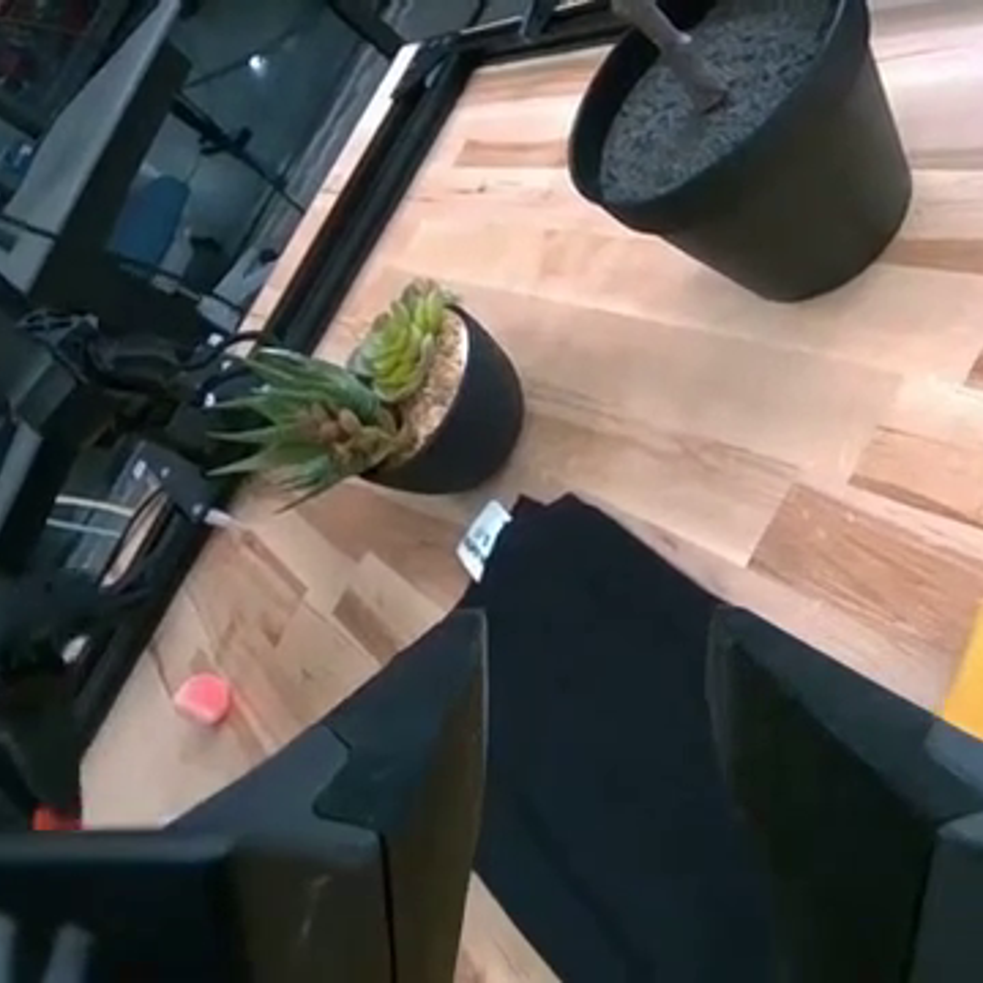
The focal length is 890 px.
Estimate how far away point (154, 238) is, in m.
3.02
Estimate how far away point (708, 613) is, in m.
0.34
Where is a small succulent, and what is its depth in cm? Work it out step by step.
Pixel: (394, 353)
Edge pixels: (374, 390), (439, 286)
Span in the image = sqrt((439 - 374)**2 + (390 - 286)**2) = 123 px
Physical span ~ 6.2 cm
Distance from the camera = focal length * physical span / span in the image = 890 * 6.2 / 123 = 44.9 cm
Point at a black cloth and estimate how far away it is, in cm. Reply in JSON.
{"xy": [621, 869], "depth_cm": 31.0}
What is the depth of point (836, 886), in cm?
7.1
